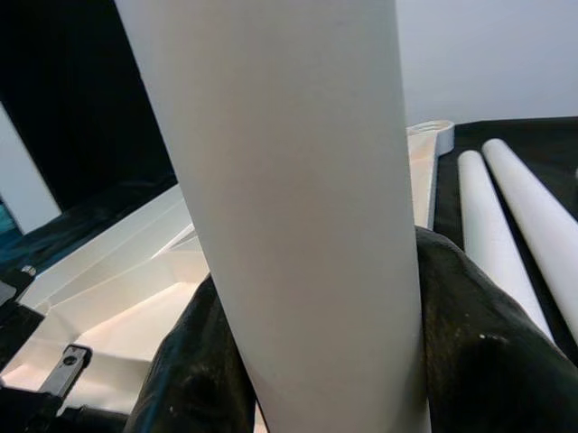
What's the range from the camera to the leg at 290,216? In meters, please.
0.054
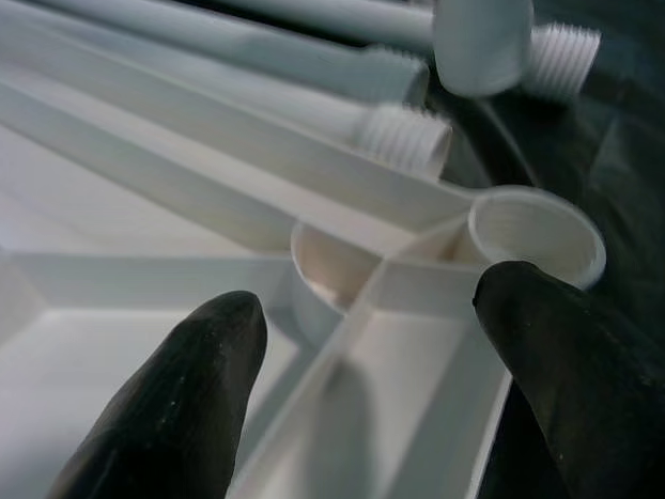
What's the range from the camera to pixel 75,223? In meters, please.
0.183
